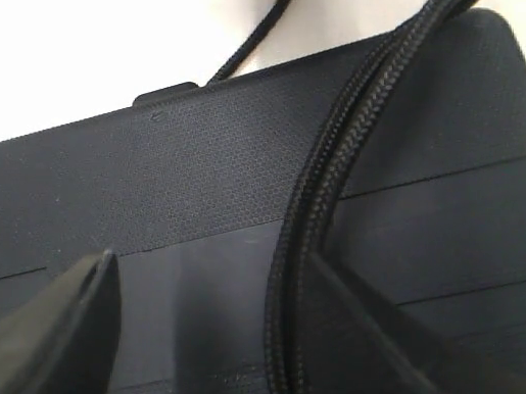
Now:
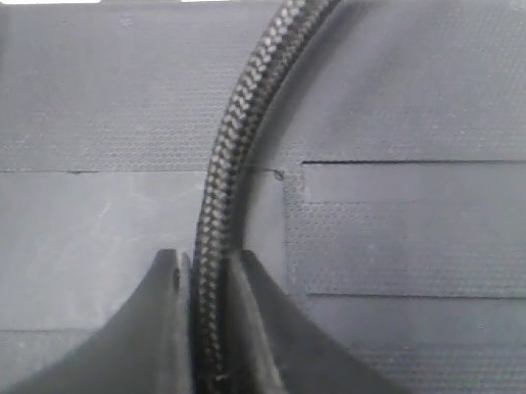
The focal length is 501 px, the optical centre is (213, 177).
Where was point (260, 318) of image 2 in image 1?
on the gripper
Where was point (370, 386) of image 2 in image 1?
on the gripper
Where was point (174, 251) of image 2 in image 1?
moved
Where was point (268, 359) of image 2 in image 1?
on the gripper
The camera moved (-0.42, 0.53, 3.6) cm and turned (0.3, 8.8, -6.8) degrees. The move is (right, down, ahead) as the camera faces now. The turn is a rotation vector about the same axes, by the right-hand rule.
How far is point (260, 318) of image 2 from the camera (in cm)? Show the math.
Same point in image 1: it moves with the camera, so can't triangulate
Depth by eye ≈ 8.4 cm
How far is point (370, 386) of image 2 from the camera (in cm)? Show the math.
Same point in image 1: it moves with the camera, so can't triangulate
Depth by eye ≈ 6.3 cm
